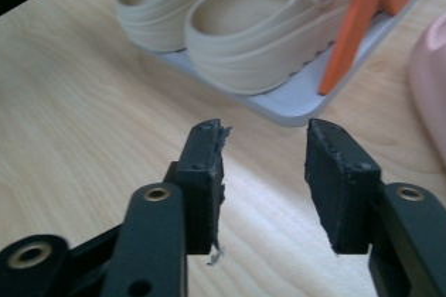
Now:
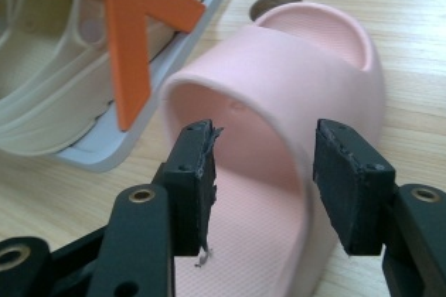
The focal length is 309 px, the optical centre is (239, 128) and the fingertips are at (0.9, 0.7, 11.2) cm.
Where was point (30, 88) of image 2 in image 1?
[262, 29]
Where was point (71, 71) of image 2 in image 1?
[295, 24]
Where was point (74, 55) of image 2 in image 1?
[302, 9]
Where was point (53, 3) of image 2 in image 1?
out of view
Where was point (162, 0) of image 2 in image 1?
out of view
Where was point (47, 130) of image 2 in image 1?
[254, 73]
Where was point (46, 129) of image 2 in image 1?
[254, 71]
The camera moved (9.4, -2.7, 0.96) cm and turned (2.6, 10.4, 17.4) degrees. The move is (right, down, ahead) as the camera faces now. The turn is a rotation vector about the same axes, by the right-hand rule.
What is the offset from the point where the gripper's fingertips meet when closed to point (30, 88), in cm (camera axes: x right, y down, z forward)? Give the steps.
Match in image 1: (262, 29)
Lens distortion: small
Corrected for the turn = (262, 29) rotated by (-2.6, -10.4, -17.4) degrees = (178, 49)
Disparity in x = 178 - 30 = 148 px
Pixels from centre = 178 - 239 = -61 px
Depth = (focal length × move right - pixels from centre × move ahead) / disparity = (309 × 9.4 - (-61) × 0.96) / 148 = (2904.6 - (-58.56)) / 148 = 2963.16 / 148 = 20.0 cm
Right of the camera ≈ -13.7 cm
Down from the camera ≈ -2.6 cm
Offset = (right, down, depth) - fingertips = (-13.7, -2.6, 20.0) - (0.9, 0.7, 11.2) = (-14.6, -3.3, 8.8) cm
Would the fingertips close on that exact spot? no
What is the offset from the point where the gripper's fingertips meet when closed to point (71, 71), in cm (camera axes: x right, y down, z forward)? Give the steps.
Match in image 1: (295, 24)
Lens distortion: small
Corrected for the turn = (295, 24) rotated by (-2.6, -10.4, -17.4) degrees = (208, 37)
Disparity in x = 208 - 71 = 137 px
Pixels from centre = 208 - 239 = -31 px
Depth = (focal length × move right - pixels from centre × move ahead) / disparity = (309 × 9.4 - (-31) × 0.96) / 137 = (2904.6 - (-29.76)) / 137 = 2934.36 / 137 = 21.4 cm
Right of the camera ≈ -11.8 cm
Down from the camera ≈ -4.0 cm
Offset = (right, down, depth) - fingertips = (-11.8, -4.0, 21.4) - (0.9, 0.7, 11.2) = (-12.7, -4.7, 10.2) cm
Would the fingertips close on that exact spot? no
